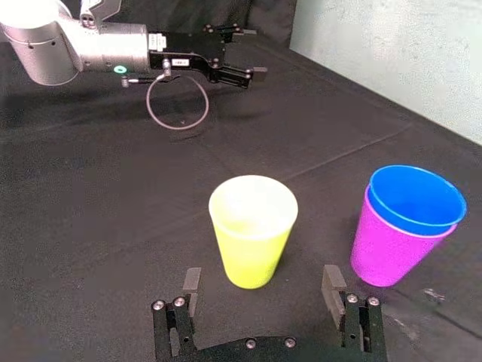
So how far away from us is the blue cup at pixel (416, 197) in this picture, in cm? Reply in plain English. From the viewpoint of this photo, the blue cup at pixel (416, 197) is 24.4 centimeters away.
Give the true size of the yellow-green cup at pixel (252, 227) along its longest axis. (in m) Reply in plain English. The longest side of the yellow-green cup at pixel (252, 227) is approximately 0.088 meters.
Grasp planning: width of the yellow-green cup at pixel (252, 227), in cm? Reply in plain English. The yellow-green cup at pixel (252, 227) is approximately 5.8 centimeters in width.
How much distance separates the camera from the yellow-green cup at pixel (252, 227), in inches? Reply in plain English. Relative to the camera, the yellow-green cup at pixel (252, 227) sits at a depth of 10.1 inches.
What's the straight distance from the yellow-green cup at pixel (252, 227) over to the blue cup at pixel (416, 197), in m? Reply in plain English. Taking depth into account, the yellow-green cup at pixel (252, 227) and the blue cup at pixel (416, 197) are 0.138 meters apart.
